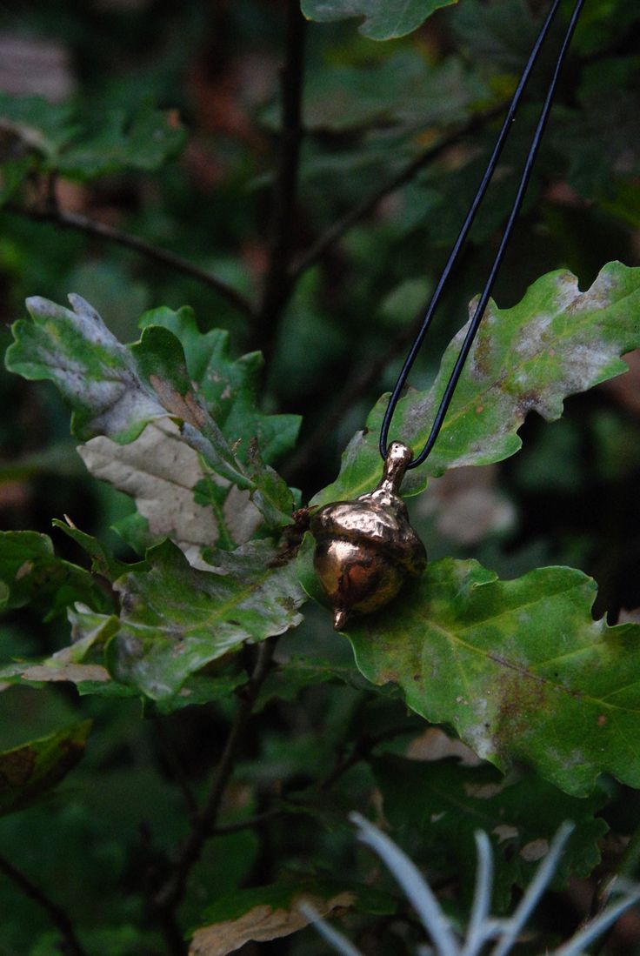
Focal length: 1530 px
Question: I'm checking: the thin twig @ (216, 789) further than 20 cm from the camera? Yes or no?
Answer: yes

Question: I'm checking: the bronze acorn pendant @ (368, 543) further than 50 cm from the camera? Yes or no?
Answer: no

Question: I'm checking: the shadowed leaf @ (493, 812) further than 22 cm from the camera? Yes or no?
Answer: yes

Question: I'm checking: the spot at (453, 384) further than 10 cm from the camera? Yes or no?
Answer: yes

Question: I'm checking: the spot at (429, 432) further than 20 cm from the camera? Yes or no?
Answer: yes

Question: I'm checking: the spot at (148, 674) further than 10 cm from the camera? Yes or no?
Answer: yes

